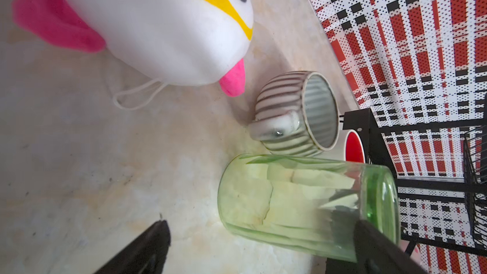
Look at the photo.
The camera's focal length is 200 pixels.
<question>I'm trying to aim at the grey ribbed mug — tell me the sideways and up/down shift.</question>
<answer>33 mm to the right / 1 mm up</answer>
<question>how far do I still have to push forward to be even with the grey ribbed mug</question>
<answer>100 mm</answer>
